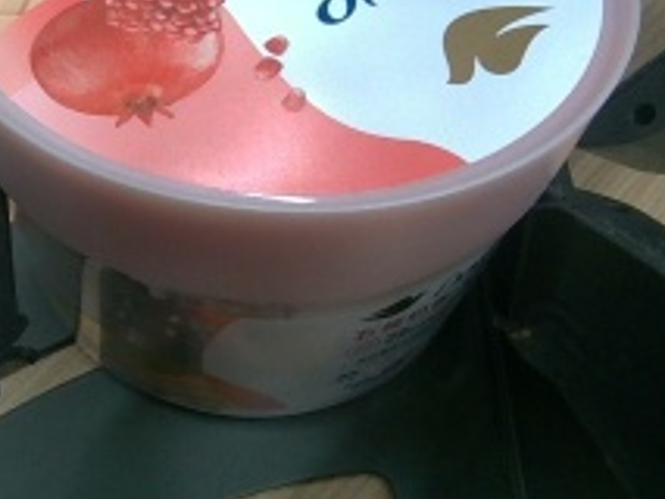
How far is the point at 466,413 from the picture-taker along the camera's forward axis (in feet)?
0.448

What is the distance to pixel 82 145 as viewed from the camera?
6.1 centimetres

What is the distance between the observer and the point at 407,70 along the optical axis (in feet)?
0.231

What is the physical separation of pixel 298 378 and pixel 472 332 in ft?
0.195

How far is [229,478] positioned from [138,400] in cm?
2.2

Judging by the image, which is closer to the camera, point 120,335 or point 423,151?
point 423,151

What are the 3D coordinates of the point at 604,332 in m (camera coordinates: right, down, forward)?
(0.030, 0.009, 0.086)

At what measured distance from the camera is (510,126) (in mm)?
72

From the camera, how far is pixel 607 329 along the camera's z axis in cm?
8.5

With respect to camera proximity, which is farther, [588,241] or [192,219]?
[588,241]

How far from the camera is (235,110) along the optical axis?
6.5 cm

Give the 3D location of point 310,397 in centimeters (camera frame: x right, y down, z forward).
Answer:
(-0.4, 2.5, 12.0)

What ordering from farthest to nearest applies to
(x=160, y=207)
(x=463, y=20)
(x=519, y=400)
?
(x=519, y=400), (x=463, y=20), (x=160, y=207)

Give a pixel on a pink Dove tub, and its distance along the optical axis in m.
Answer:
[276,60], 0.069 m

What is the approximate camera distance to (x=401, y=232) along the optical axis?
65 mm

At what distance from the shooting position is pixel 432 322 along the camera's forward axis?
3.91 inches

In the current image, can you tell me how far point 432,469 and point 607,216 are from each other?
6.1 centimetres

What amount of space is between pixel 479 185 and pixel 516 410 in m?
0.079
